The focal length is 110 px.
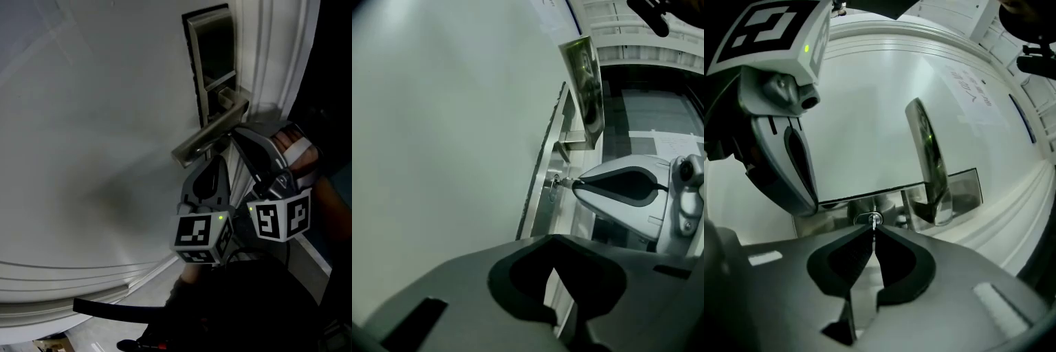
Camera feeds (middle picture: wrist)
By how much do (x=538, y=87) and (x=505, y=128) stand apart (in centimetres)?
8.2

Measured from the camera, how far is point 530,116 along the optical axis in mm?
119

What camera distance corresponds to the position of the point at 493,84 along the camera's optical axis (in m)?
0.078

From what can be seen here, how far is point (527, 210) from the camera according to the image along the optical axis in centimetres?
11.9

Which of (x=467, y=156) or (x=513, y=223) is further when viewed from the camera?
(x=513, y=223)

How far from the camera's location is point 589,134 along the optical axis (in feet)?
0.385

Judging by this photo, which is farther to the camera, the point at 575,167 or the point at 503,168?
the point at 575,167

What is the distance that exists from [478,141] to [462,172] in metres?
0.023

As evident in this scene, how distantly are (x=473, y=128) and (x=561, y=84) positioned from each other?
191 mm

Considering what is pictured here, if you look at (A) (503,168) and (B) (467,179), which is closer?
(B) (467,179)

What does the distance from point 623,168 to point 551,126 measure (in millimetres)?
107

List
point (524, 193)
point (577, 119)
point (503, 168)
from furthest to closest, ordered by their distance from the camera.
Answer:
1. point (577, 119)
2. point (524, 193)
3. point (503, 168)

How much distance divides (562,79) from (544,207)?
0.738ft

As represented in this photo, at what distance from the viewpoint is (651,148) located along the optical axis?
0.392 meters

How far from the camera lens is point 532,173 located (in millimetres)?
130

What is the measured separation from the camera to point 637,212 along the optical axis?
0.224 ft

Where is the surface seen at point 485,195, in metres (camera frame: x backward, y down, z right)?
(-0.084, 0.014, -0.032)

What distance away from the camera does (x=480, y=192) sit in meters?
0.081

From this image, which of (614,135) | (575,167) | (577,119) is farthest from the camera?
(614,135)

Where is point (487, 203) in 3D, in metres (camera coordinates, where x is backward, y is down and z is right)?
(-0.086, 0.021, -0.031)

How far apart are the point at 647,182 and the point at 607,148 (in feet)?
1.484

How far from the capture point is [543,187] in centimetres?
12.5

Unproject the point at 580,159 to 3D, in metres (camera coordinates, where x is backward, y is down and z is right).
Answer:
(-0.192, -0.031, 0.095)
